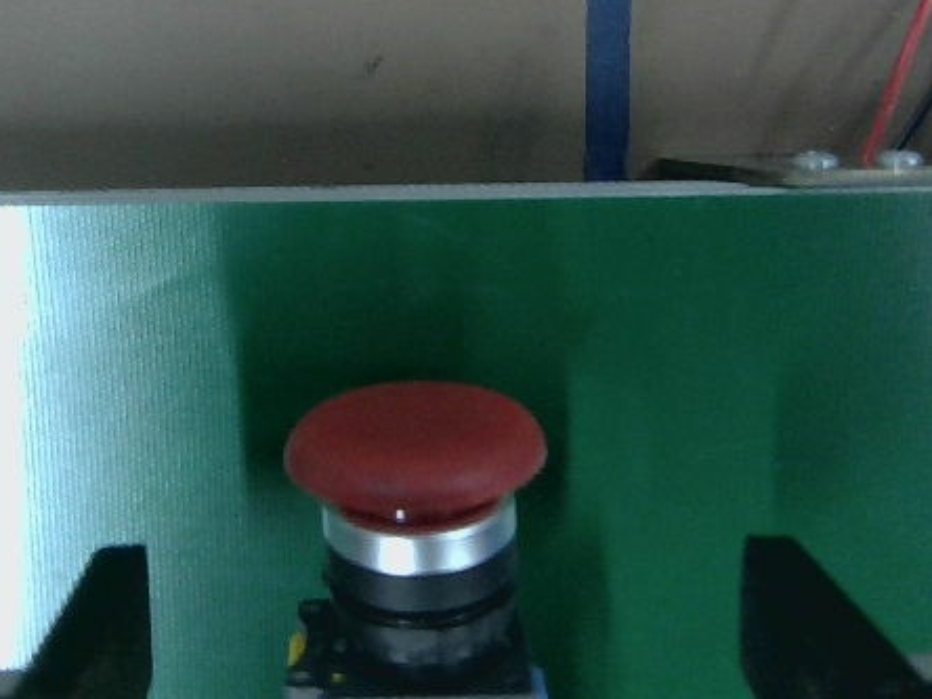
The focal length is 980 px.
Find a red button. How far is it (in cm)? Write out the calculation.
Pixel: (427, 452)
Edge pixels: (286, 456), (544, 456)
Apparent span = 544 − 286 = 258 px
Real span ≈ 4.1 cm
Distance = focal length × real span ÷ apparent span = 980 × 4.1 ÷ 258 = 15.6 cm
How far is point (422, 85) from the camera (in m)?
0.232
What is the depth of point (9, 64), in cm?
23.5
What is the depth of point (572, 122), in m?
0.232
